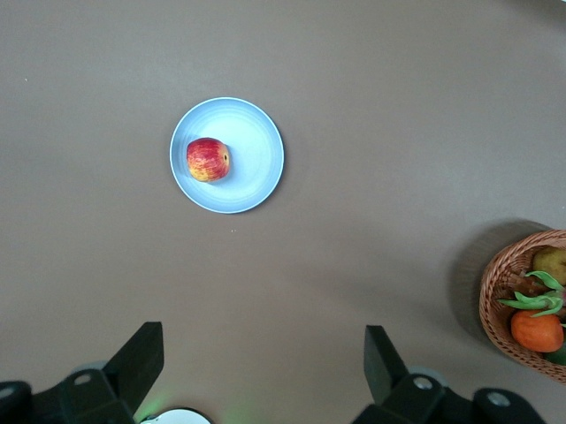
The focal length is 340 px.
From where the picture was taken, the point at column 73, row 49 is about 602 millimetres away.
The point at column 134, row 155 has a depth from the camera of 627 millimetres.
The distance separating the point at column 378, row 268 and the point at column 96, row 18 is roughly 674 millimetres.
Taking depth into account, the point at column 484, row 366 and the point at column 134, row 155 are 780 millimetres apart.
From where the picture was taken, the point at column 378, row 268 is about 642 millimetres away.
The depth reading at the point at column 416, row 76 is 587 millimetres.
